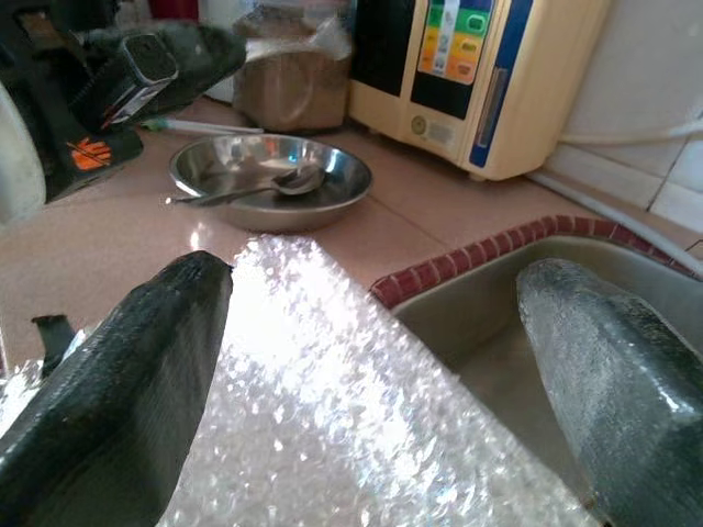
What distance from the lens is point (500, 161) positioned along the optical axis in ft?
1.407

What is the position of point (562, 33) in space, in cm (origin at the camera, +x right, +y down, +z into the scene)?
(18.7, -19.6, 38.6)

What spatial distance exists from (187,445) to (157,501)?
0.010 meters

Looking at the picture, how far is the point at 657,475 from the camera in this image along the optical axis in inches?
2.42

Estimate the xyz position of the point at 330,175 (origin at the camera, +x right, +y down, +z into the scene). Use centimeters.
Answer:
(-1.8, -7.3, 39.6)

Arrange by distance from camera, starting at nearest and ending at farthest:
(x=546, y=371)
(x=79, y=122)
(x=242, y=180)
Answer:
(x=546, y=371)
(x=79, y=122)
(x=242, y=180)

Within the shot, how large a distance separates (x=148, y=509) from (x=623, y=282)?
462mm

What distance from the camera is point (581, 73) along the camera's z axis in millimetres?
457

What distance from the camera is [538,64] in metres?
0.388

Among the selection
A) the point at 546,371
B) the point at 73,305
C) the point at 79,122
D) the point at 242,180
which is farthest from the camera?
the point at 242,180

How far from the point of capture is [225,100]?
1.982ft

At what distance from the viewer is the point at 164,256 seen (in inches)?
11.77

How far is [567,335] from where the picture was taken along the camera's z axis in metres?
0.081

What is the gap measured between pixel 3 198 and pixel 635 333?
0.588ft

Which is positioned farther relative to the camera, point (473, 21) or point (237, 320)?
point (473, 21)

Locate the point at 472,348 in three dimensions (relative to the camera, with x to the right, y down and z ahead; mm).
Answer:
(118, 89, 427)

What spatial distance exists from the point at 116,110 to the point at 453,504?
0.175 m

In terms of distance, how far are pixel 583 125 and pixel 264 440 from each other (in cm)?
50.7

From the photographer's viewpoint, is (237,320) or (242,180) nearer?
(237,320)

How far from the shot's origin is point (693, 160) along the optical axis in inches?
17.29

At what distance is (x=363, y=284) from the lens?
302mm

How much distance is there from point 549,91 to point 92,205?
1.360 feet

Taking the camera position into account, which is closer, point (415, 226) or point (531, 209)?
point (415, 226)
